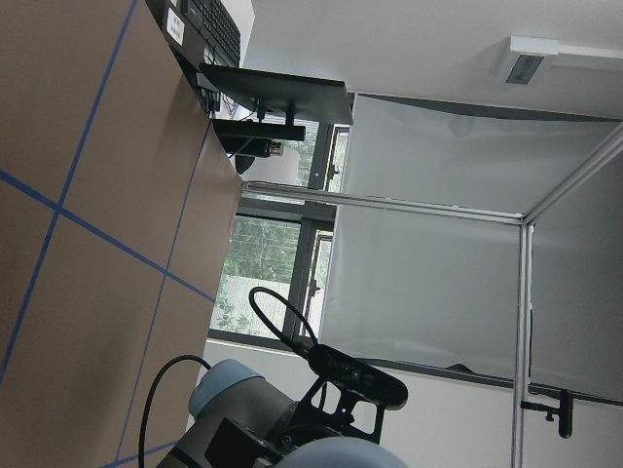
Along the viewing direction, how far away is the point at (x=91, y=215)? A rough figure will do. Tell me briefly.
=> From the lens, the point at (x=91, y=215) is about 0.7m away.
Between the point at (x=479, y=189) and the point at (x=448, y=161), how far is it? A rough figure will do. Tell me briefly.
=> A string stretched from the point at (x=448, y=161) to the point at (x=479, y=189) would measure 0.3m.
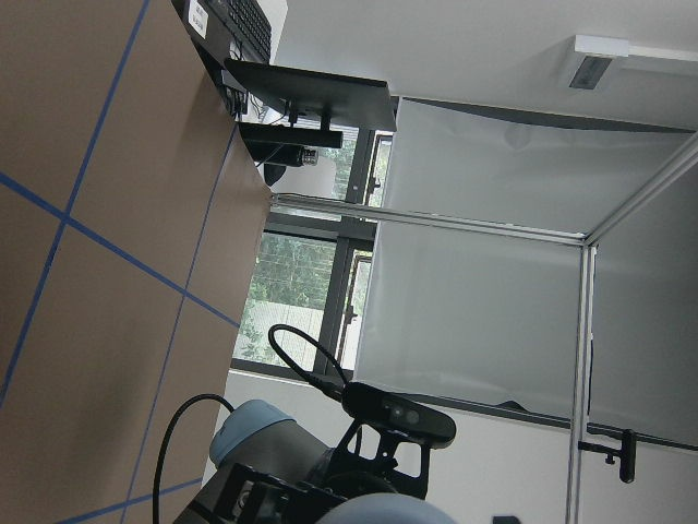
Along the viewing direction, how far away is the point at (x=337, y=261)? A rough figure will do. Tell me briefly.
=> From the lens, the point at (x=337, y=261) is about 3.0m away.
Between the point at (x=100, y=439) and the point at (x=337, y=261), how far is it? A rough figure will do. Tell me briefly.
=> A string stretched from the point at (x=337, y=261) to the point at (x=100, y=439) would measure 2.2m.
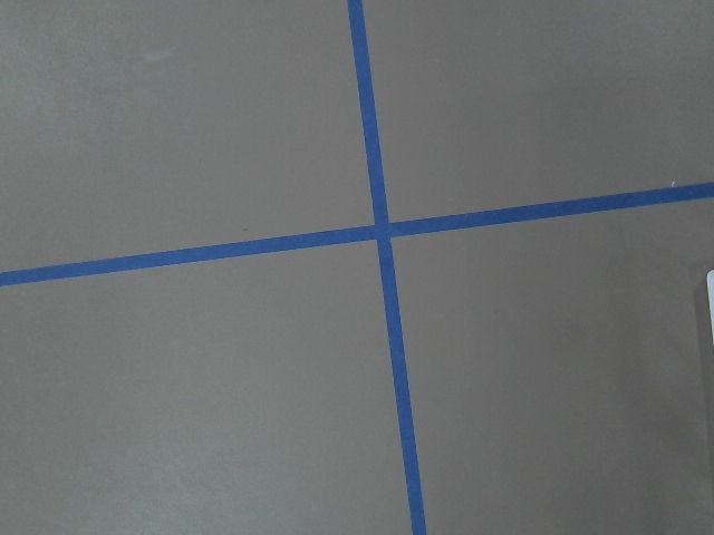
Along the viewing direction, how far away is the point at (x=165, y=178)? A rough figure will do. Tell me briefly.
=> From the lens, the point at (x=165, y=178) is about 0.4m away.
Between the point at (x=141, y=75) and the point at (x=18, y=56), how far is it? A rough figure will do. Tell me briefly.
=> A string stretched from the point at (x=18, y=56) to the point at (x=141, y=75) would measure 0.1m.
